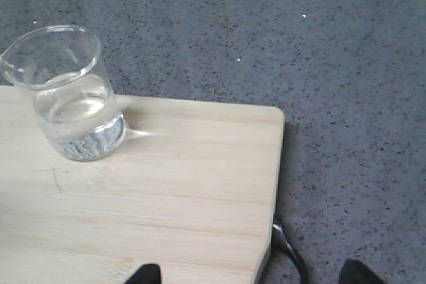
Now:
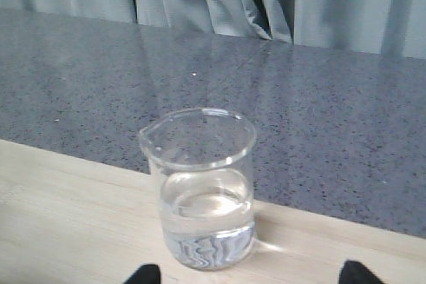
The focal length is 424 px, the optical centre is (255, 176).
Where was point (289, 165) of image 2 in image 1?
[156, 56]
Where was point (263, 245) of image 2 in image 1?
[134, 132]
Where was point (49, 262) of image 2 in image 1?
out of view
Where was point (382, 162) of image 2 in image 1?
[237, 41]
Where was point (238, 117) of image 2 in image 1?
[82, 30]
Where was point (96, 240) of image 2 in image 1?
out of view
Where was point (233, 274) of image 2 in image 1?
[113, 159]
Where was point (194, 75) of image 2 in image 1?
out of view
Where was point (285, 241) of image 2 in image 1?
[151, 126]
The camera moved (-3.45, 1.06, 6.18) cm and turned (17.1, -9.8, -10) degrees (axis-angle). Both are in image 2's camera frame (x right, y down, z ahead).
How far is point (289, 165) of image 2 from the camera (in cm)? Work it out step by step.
Same point in image 1: (156, 56)
Lens distortion: small
Corrected for the turn = (156, 56) rotated by (-17.1, 9.8, 10) degrees = (243, 178)
Disparity in x = 243 - 289 = -46 px
Pixels from centre = 243 - 255 = -12 px
Depth = (focal length × move right - pixels from centre × move ahead) / disparity = (424 × (-3.45) - (-12) × 6.18) / (-46) = (-1462.8 - (-74.16)) / (-46) = -1388.64 / (-46) = 30.2 cm
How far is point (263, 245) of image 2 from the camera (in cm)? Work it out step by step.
Same point in image 1: (134, 132)
Lens distortion: small
Corrected for the turn = (134, 132) rotated by (-17.1, 9.8, 10) degrees = (207, 245)
Disparity in x = 207 - 263 = -56 px
Pixels from centre = 207 - 255 = -48 px
Depth = (focal length × move right - pixels from centre × move ahead) / disparity = (424 × (-3.45) - (-48) × 6.18) / (-56) = (-1462.8 - (-296.64)) / (-56) = -1166.16 / (-56) = 20.8 cm
